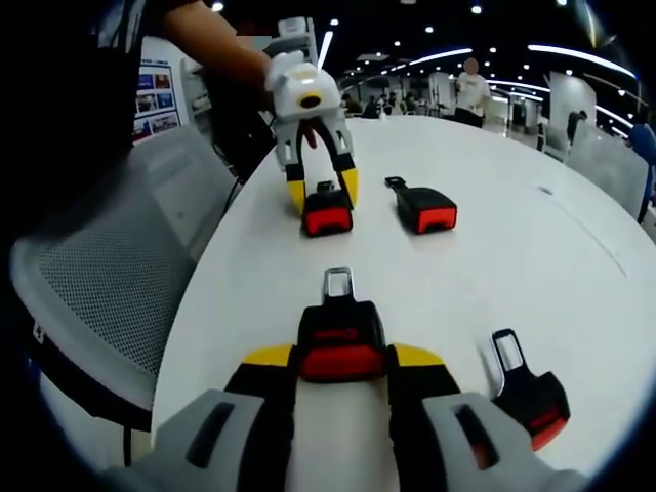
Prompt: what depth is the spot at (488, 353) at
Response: The spot at (488, 353) sits about 106 mm away.

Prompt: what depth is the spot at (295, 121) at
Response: The spot at (295, 121) sits about 224 mm away.

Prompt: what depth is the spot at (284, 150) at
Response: The spot at (284, 150) sits about 241 mm away.

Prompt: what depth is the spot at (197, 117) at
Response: The spot at (197, 117) sits about 1743 mm away.

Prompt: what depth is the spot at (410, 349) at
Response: The spot at (410, 349) sits about 97 mm away.

